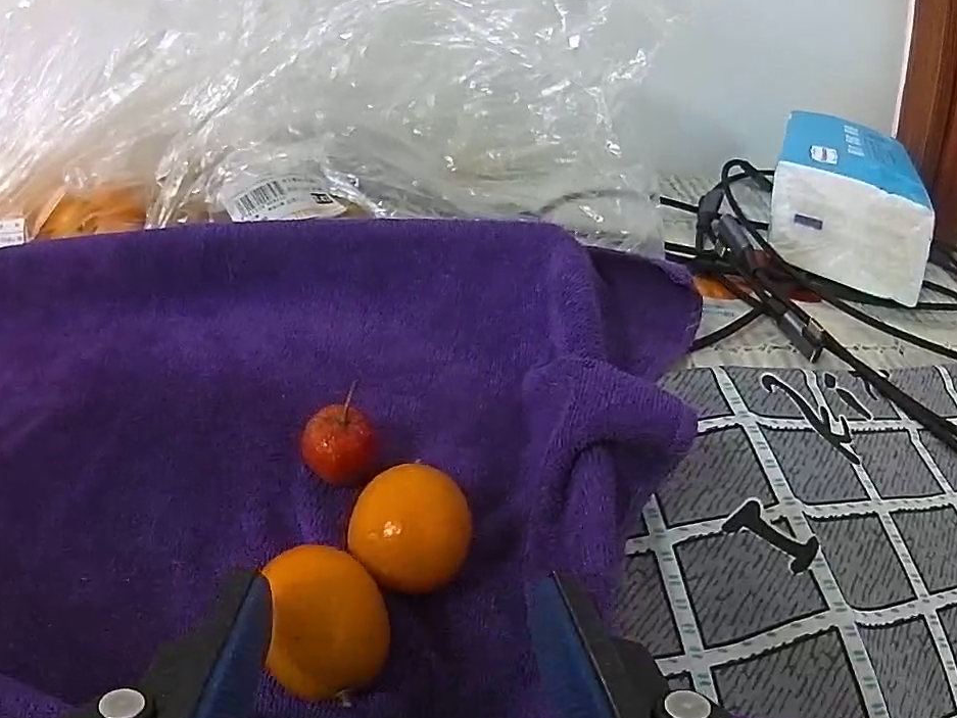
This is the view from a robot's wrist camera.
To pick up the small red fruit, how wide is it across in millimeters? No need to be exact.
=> ~23 mm
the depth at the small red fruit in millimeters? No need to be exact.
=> ~179 mm
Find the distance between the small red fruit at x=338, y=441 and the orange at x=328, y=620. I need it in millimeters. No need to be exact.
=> ~62 mm
